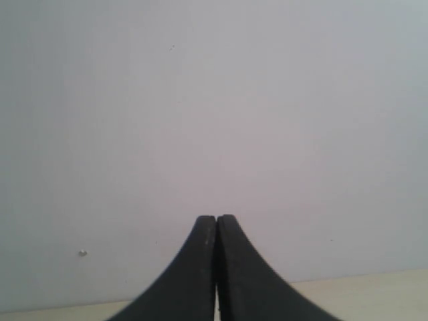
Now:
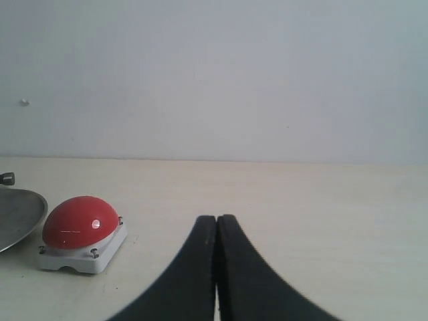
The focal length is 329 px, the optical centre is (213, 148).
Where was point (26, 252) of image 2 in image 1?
out of view
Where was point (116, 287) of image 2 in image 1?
out of view
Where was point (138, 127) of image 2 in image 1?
hidden
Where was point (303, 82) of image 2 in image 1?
[339, 198]
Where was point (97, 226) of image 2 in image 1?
out of view
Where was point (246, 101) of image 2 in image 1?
[288, 223]
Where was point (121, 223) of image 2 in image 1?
out of view
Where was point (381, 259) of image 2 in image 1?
out of view
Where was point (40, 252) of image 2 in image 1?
out of view
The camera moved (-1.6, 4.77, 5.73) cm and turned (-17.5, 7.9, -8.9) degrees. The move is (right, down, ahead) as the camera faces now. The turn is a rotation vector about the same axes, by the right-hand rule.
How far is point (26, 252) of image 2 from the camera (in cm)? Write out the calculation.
Match in image 1: out of view, so can't triangulate
Depth: about 44.2 cm
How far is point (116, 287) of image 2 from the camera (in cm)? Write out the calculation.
Match in image 1: out of view, so can't triangulate
Depth: about 38.1 cm
